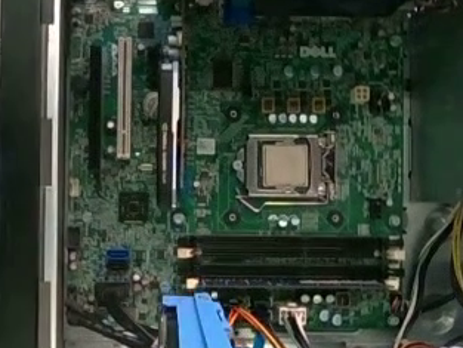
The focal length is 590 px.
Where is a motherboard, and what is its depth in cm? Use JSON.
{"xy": [237, 147], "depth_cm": 42.5}
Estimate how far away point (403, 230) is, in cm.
42.5
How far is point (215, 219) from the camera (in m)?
0.423
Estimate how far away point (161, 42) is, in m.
0.424
